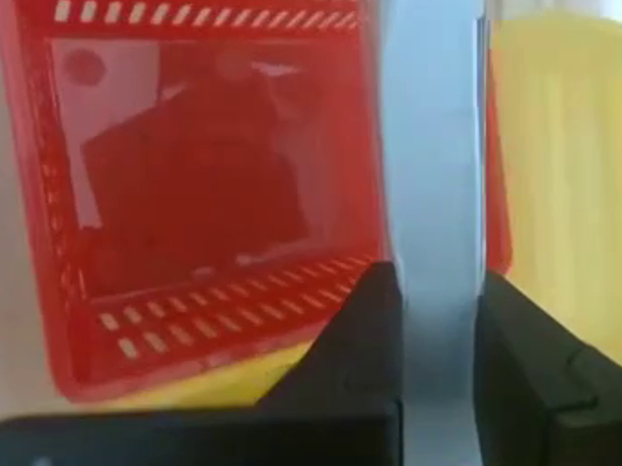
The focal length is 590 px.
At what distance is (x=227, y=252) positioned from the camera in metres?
0.22

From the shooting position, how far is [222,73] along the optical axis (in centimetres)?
21.7

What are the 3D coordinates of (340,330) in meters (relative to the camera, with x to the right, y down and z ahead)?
(0.004, 0.012, 0.077)

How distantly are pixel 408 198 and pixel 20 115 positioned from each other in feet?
0.32

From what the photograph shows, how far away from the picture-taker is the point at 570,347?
7.3 centimetres

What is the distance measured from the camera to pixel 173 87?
20.9 cm

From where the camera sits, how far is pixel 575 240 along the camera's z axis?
32.1cm

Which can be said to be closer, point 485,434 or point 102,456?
point 102,456

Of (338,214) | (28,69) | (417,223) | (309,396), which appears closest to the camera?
(309,396)

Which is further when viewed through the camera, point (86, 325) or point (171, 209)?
point (171, 209)

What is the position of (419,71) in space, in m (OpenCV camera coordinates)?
(0.016, -0.024, 0.085)

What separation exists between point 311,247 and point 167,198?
5.9cm

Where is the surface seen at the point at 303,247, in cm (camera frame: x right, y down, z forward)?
(-0.2, 0.5, 23.7)

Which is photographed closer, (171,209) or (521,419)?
(521,419)

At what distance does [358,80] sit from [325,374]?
0.20 meters

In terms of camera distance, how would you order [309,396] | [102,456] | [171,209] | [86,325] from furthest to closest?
[171,209], [86,325], [309,396], [102,456]

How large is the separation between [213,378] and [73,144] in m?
0.09

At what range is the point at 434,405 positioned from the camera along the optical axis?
0.306 ft

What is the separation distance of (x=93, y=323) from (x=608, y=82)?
29.7 centimetres

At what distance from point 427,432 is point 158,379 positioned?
84 millimetres

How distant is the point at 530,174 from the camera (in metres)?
0.30

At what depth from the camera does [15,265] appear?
0.623 ft

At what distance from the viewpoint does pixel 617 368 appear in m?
0.07
